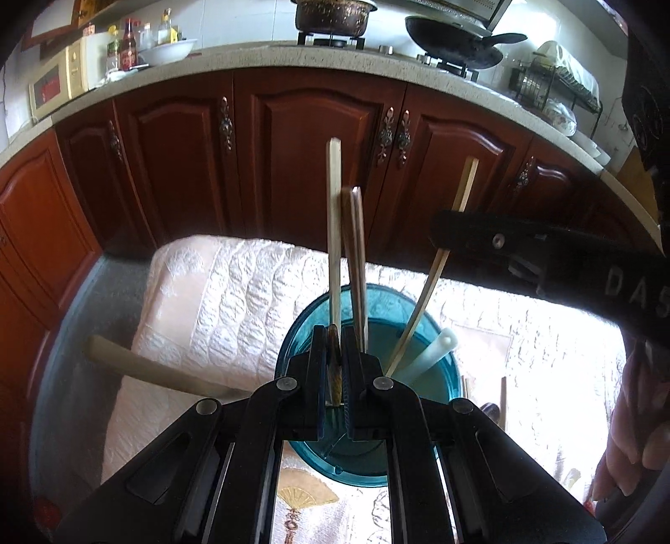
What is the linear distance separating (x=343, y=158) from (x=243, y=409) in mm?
631

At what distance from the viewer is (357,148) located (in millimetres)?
581

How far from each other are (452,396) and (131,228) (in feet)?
3.581

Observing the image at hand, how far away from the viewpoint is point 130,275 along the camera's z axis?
898 mm

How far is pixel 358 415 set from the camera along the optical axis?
0.071 meters

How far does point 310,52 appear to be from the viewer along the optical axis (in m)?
0.386

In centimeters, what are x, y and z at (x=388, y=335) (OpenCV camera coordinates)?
(4.1, 4.5, 17.9)

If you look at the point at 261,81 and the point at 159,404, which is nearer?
the point at 159,404

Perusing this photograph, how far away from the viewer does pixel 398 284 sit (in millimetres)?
283

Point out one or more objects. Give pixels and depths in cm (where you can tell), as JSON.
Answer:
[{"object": "pale wooden stick", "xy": [334, 218], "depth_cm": 13.0}, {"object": "thin brown utensil", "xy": [334, 373], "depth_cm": 12.0}, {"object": "loose pale utensil", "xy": [138, 368]}, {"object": "chopstick", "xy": [465, 188]}, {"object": "white plastic utensil", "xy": [431, 352], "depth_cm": 15.1}, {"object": "brown-handled utensil", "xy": [354, 251], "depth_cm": 13.8}]

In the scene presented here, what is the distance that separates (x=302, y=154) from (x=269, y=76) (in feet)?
0.718

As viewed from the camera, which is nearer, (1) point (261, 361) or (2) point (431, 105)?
(1) point (261, 361)

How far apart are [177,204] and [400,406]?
2.830 feet

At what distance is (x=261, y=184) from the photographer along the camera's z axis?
0.666 meters

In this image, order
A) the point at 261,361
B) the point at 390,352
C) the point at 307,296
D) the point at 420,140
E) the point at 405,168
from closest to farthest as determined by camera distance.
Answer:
the point at 390,352
the point at 261,361
the point at 307,296
the point at 420,140
the point at 405,168

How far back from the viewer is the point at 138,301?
2.735 feet

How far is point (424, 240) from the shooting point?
2.605ft

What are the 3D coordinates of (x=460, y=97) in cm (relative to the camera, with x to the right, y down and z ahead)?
(30.3, -41.2, 44.3)
